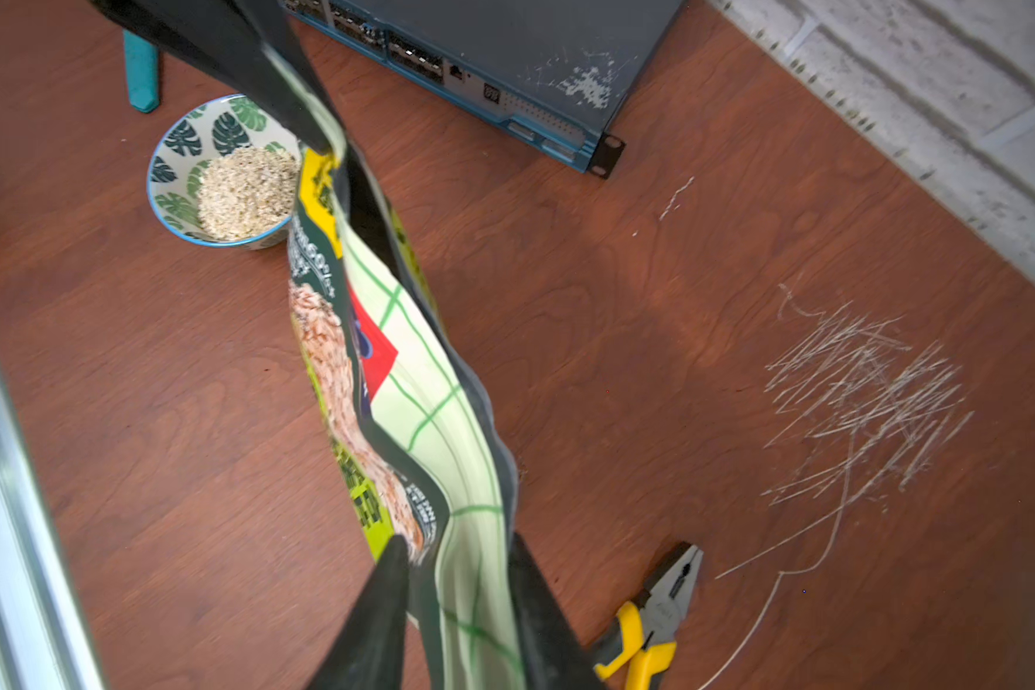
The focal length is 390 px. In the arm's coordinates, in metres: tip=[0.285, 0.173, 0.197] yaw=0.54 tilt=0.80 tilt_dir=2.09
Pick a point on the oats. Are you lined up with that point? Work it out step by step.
Oats: pixel (248, 188)
Spot straight below the gripper: (462, 558)
Error right in the picture ≈ -0.167 m
Error up in the picture ≈ 0.220 m
Picture right, in the arm's axes = (cos(yaw), sin(yaw)) = (cos(0.54), sin(0.54)) = (0.858, 0.514)
Picture up, in the arm's axes = (-sin(yaw), cos(yaw)) = (-0.514, 0.858)
Move = error right * picture right + error up * picture up = -0.167 * (0.858, 0.514) + 0.220 * (-0.514, 0.858) = (-0.256, 0.103) m
Target = tip + move = (0.285, 0.173) + (-0.256, 0.103) = (0.029, 0.276) m
Length of the move = sqrt((-0.256)^2 + 0.103^2) = 0.276 m
Lined up (within 0.02 m)? 0.276 >= 0.02, so no
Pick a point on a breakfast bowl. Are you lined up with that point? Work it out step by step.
Breakfast bowl: pixel (183, 142)
Spot straight below the gripper: (462, 558)
Error right in the picture ≈ -0.214 m
Error up in the picture ≈ 0.247 m
Picture right, in the arm's axes = (cos(yaw), sin(yaw)) = (cos(0.54), sin(0.54)) = (0.858, 0.514)
Picture up, in the arm's axes = (-sin(yaw), cos(yaw)) = (-0.514, 0.858)
Move = error right * picture right + error up * picture up = -0.214 * (0.858, 0.514) + 0.247 * (-0.514, 0.858) = (-0.311, 0.102) m
Target = tip + move = (0.285, 0.173) + (-0.311, 0.102) = (-0.026, 0.275) m
Length of the move = sqrt((-0.311)^2 + 0.102^2) = 0.327 m
Lined up (within 0.02 m)? 0.327 >= 0.02, so no
